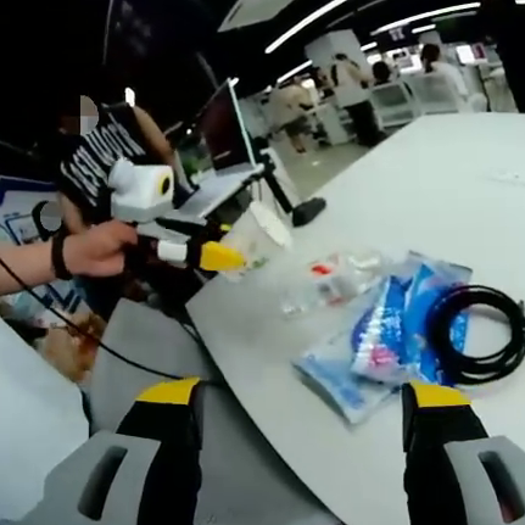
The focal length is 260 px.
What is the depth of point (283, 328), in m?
0.363
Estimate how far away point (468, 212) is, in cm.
35.4
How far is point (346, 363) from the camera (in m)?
0.257
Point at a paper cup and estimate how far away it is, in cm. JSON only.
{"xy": [260, 235], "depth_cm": 27.1}
